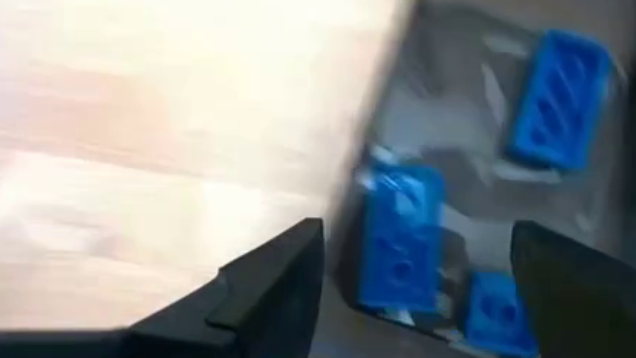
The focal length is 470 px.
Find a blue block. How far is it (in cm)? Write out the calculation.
Pixel: (561, 102)
Edge pixels: (544, 163), (579, 36)
Size in the image = √((579 - 544)² + (163 - 36)²) = 132 px
Actual size ≈ 6.6 cm
Depth = focal length × actual size / size in the image = 470 × 6.6 / 132 = 23.5 cm
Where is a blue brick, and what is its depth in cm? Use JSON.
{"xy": [497, 331], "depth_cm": 20.6}
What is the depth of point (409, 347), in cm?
23.3
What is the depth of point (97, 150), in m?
0.241
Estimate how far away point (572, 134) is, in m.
0.227
